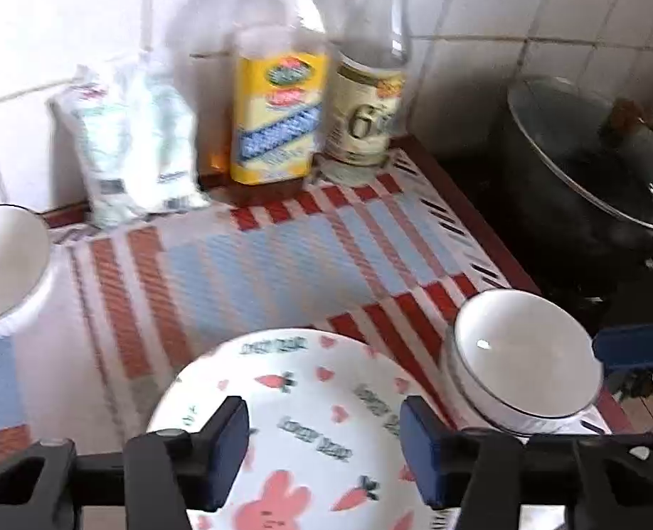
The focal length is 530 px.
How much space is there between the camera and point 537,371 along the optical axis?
0.358 metres

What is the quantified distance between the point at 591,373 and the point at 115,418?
0.340m

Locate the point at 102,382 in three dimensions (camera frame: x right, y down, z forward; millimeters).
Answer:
(-159, 83, 347)

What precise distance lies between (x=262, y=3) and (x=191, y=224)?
197mm

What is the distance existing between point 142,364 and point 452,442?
30.6cm

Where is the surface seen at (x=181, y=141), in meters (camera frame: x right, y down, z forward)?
(-0.120, -0.104, 0.421)

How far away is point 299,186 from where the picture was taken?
48.7 centimetres

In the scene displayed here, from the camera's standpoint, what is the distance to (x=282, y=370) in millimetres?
348

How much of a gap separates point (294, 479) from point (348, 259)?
0.688 feet

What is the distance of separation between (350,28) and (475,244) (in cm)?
23.3

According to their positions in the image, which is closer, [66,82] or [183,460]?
[183,460]

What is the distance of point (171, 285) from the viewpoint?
0.409 metres

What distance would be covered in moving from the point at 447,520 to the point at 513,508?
0.249 m

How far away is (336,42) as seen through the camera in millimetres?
440

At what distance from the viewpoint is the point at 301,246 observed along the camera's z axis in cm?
46.0

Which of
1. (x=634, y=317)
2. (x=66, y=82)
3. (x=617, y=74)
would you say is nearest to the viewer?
(x=66, y=82)

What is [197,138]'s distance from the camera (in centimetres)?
45.7

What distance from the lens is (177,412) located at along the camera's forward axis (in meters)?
0.304

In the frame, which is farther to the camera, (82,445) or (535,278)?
(535,278)

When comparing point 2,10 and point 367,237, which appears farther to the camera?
point 367,237

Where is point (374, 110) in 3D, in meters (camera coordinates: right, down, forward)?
(0.042, -0.135, 0.449)

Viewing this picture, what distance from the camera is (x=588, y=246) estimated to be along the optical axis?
0.457 m

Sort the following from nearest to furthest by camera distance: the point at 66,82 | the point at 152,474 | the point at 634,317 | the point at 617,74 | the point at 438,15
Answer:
1. the point at 152,474
2. the point at 66,82
3. the point at 438,15
4. the point at 634,317
5. the point at 617,74
